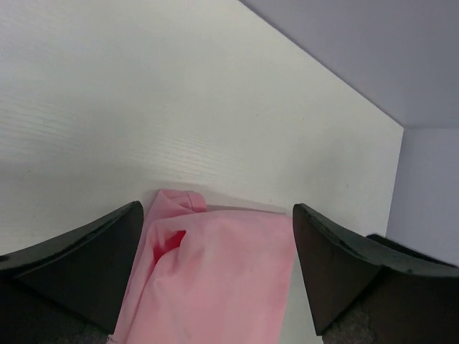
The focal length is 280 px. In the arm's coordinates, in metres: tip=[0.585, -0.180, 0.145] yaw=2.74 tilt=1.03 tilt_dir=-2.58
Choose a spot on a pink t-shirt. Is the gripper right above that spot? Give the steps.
Pink t-shirt: pixel (215, 279)
Where the gripper would land: (122, 182)
Offset right in the image ≈ 0.094 m
Offset up in the image ≈ -0.114 m
Image right, in the arm's axes = (cos(yaw), sin(yaw)) = (cos(2.74), sin(2.74)) = (-0.920, 0.391)
Image up, in the arm's axes = (-sin(yaw), cos(yaw)) = (-0.391, -0.920)
Move = offset right · image right + offset up · image up = 0.094 · (-0.920, 0.391) + (-0.114) · (-0.391, -0.920) = (-0.042, 0.142) m
New position = tip + move = (0.585, -0.180) + (-0.042, 0.142) = (0.543, -0.038) m
Length of the move = √((-0.042)² + 0.142²) = 0.148 m
Lined up (within 0.02 m)? 0.148 ≥ 0.02, so no
